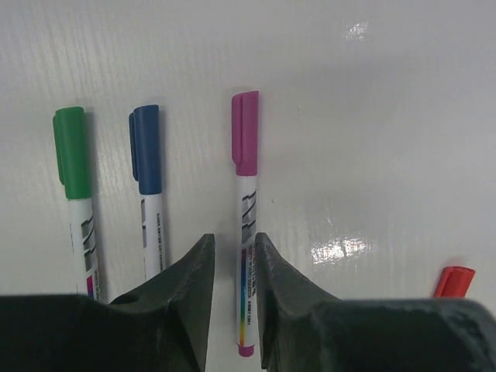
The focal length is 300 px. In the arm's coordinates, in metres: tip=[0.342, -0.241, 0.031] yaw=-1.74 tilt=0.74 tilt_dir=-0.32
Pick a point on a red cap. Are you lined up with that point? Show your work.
Red cap: pixel (455, 280)
Spot straight below the gripper: (233, 233)
Gap right in the image ≈ 0.131 m
Gap up in the image ≈ -0.032 m
Image right, in the arm's axes = (cos(yaw), sin(yaw)) = (cos(-1.74), sin(-1.74)) = (-0.168, -0.986)
Image up, in the arm's axes = (-sin(yaw), cos(yaw)) = (0.986, -0.168)
Move = gap right · image right + gap up · image up = 0.131 · (-0.168, -0.986) + (-0.032) · (0.986, -0.168) = (-0.054, -0.124) m
Goal = tip + move = (0.342, -0.241) + (-0.054, -0.124) = (0.288, -0.365) m
Length of the move = √((-0.054)² + (-0.124)²) = 0.135 m
Lined up (within 0.02 m)? 0.135 ≥ 0.02, so no
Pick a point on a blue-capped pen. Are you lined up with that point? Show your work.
Blue-capped pen: pixel (143, 119)
Spot straight below the gripper: (233, 233)
Gap right in the image ≈ -0.042 m
Gap up in the image ≈ 0.057 m
Image right, in the arm's axes = (cos(yaw), sin(yaw)) = (cos(-1.74), sin(-1.74)) = (-0.168, -0.986)
Image up, in the arm's axes = (-sin(yaw), cos(yaw)) = (0.986, -0.168)
Move = gap right · image right + gap up · image up = -0.042 · (-0.168, -0.986) + 0.057 · (0.986, -0.168) = (0.063, 0.032) m
Goal = tip + move = (0.342, -0.241) + (0.063, 0.032) = (0.405, -0.209) m
Length of the move = √(0.063² + 0.032²) = 0.071 m
Lined up (within 0.02 m)? 0.071 ≥ 0.02, so no
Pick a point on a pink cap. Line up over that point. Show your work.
Pink cap: pixel (243, 116)
Spot straight below the gripper: (233, 233)
Gap right in the image ≈ 0.004 m
Gap up in the image ≈ 0.060 m
Image right, in the arm's axes = (cos(yaw), sin(yaw)) = (cos(-1.74), sin(-1.74)) = (-0.168, -0.986)
Image up, in the arm's axes = (-sin(yaw), cos(yaw)) = (0.986, -0.168)
Move = gap right · image right + gap up · image up = 0.004 · (-0.168, -0.986) + 0.060 · (0.986, -0.168) = (0.058, -0.014) m
Goal = tip + move = (0.342, -0.241) + (0.058, -0.014) = (0.400, -0.255) m
Length of the move = √(0.058² + (-0.014)²) = 0.060 m
Lined up to begin with (within 0.02 m)? 0.060 ≥ 0.02, so no
